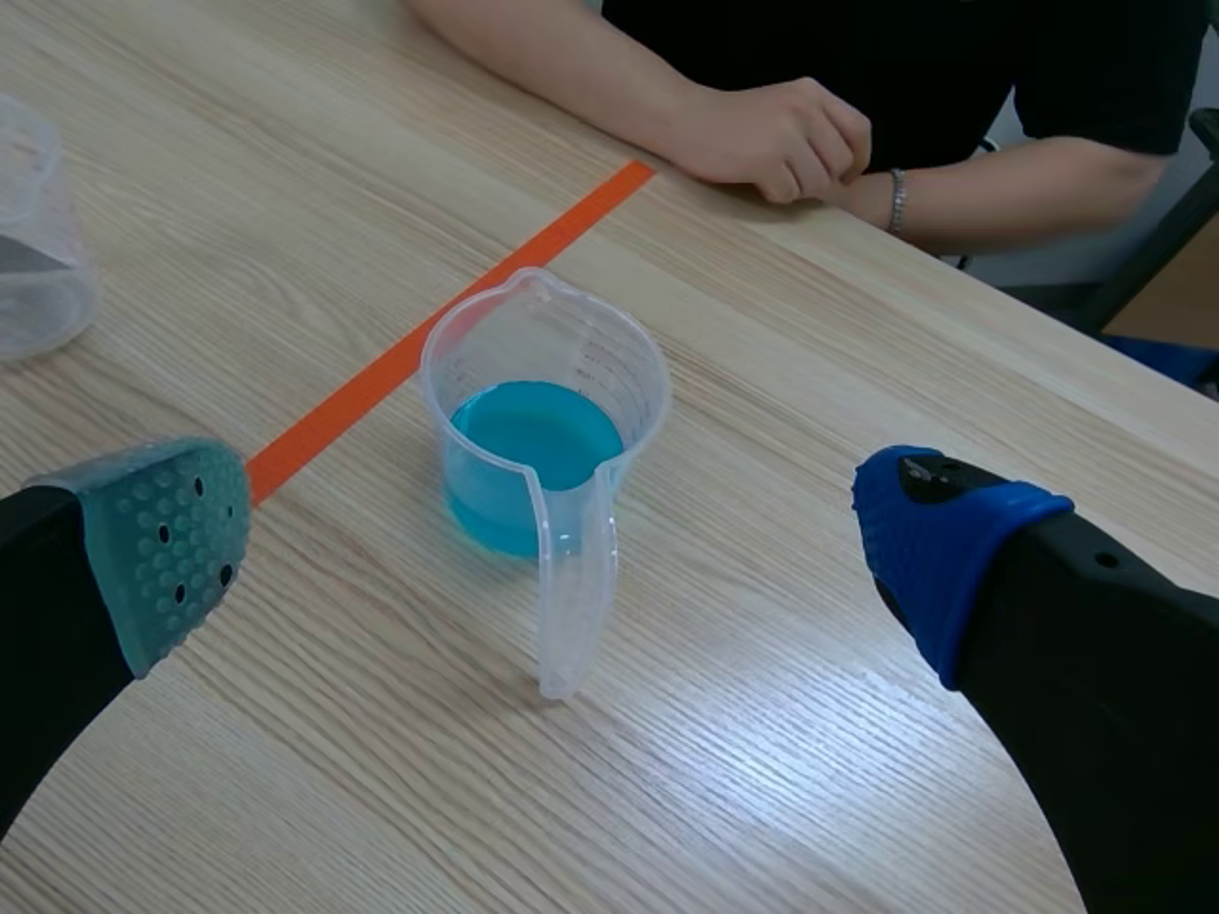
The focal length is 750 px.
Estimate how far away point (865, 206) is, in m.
0.551
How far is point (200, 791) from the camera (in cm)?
25.5
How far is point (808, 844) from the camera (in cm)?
28.2
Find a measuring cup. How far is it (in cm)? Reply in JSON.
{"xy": [48, 294], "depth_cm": 31.9}
